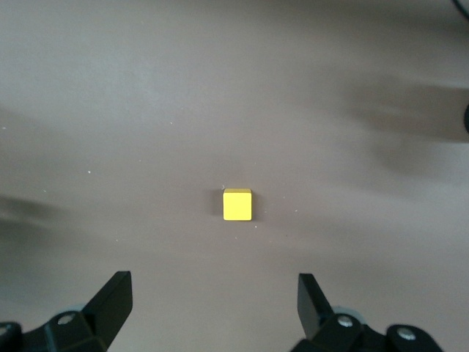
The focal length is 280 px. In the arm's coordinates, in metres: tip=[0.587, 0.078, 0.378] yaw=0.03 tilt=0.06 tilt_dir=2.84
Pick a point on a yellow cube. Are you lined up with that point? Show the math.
Yellow cube: pixel (237, 198)
Where the gripper would land: (239, 192)
Error right in the image ≈ -0.003 m
Error up in the image ≈ -0.010 m
Image right, in the arm's axes = (cos(yaw), sin(yaw)) = (cos(0.03), sin(0.03)) = (1.000, 0.030)
Image up, in the arm's axes = (-sin(yaw), cos(yaw)) = (-0.030, 1.000)
Move = error right × image right + error up × image up = -0.003 × (1.000, 0.030) + (-0.010) × (-0.030, 1.000) = (-0.003, -0.010) m
New position = tip + move = (0.587, 0.078) + (-0.003, -0.010) = (0.584, 0.068) m
Length of the move = √((-0.003)² + (-0.010)²) = 0.010 m
Lined up (within 0.02 m)? 0.010 < 0.02, so yes
